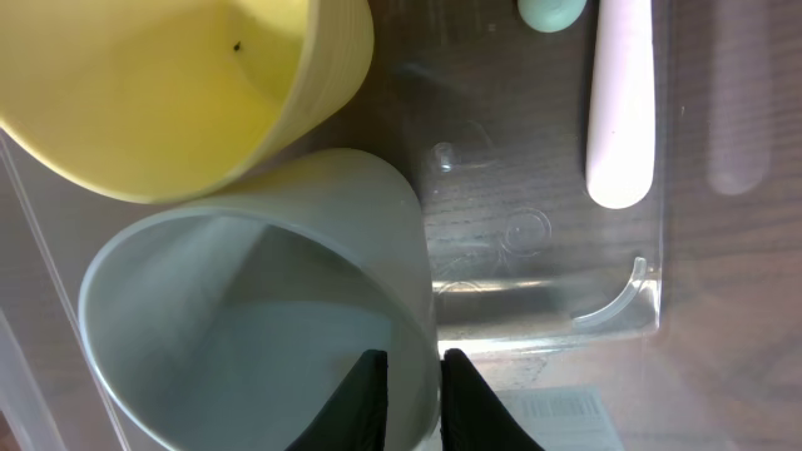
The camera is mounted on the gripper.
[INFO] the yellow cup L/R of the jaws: left
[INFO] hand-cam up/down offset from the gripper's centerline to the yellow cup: 5.5 centimeters up
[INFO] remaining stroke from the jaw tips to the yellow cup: 2.7 centimeters
